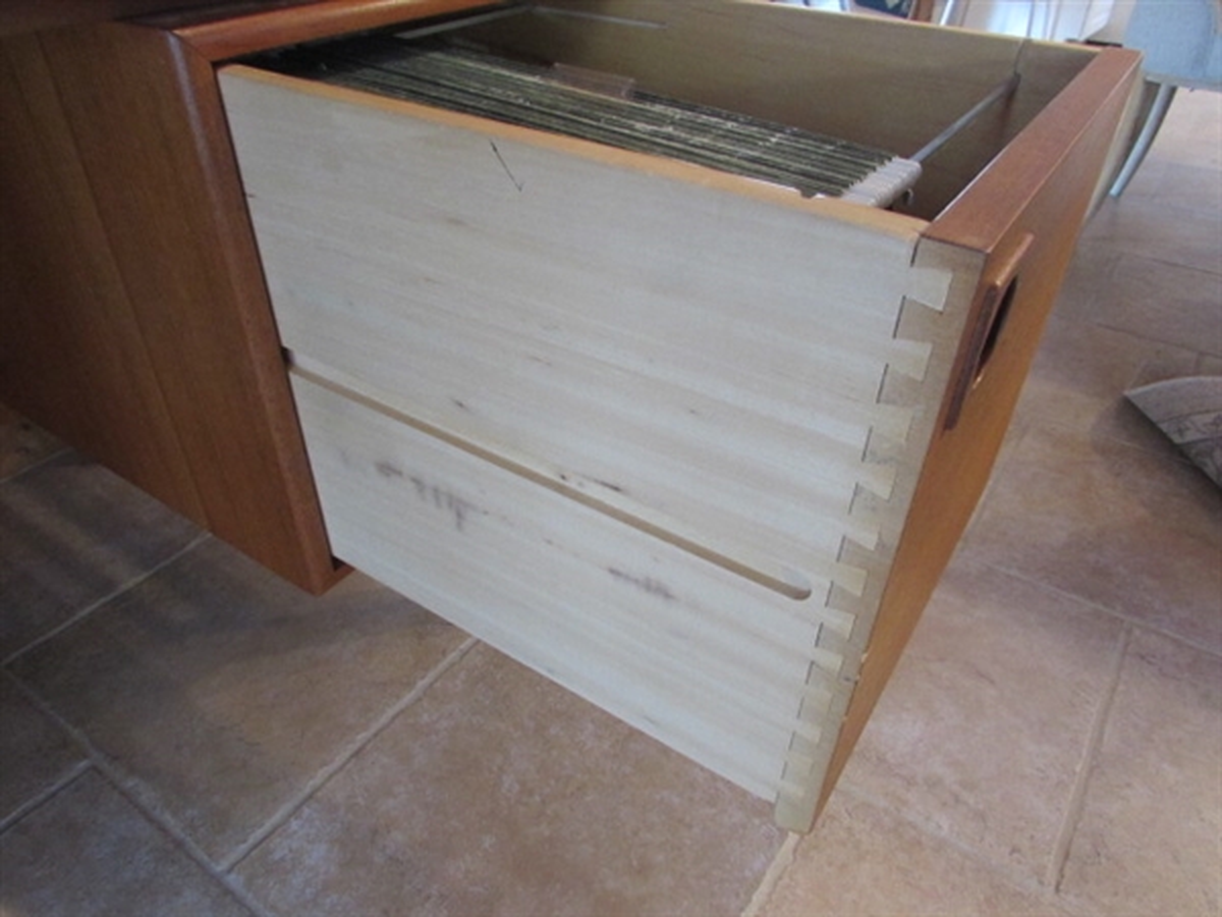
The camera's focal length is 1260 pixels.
(1) Report the depth value at the floor tile at [233, 683].
A. 895 mm
B. 256 mm
C. 137 mm
D. 479 mm
Solution: A
(2) Depth reading at the drawer handle cutout?
A. 792 mm
B. 542 mm
Solution: B
